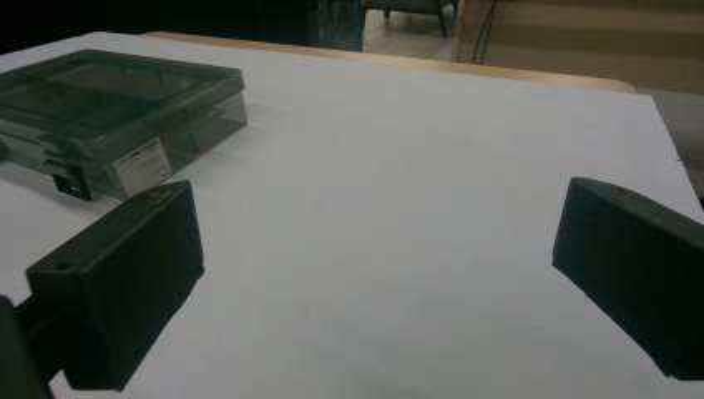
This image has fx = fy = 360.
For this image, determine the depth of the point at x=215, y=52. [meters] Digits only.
0.502
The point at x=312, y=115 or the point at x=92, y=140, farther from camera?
point at x=312, y=115
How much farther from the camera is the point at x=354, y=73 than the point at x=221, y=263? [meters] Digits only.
0.226
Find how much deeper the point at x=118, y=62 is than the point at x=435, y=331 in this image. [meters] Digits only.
0.183
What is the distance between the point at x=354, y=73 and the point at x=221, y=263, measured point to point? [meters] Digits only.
0.296
